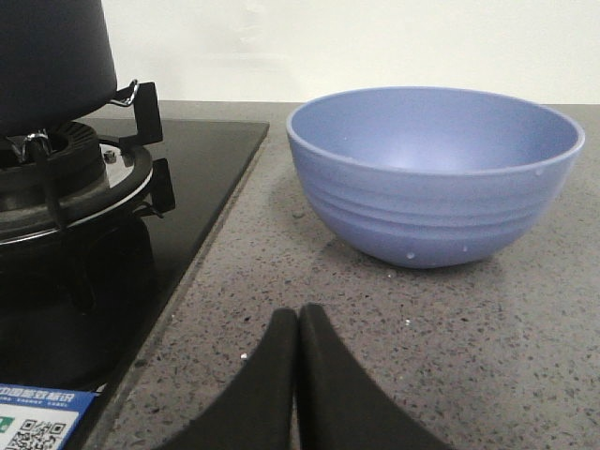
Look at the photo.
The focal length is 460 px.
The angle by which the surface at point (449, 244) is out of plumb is 22°.
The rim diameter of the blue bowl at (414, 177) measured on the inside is 0.14m.
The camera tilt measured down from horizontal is 30°.
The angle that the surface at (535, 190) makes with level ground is 81°.
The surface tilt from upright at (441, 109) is 15°.
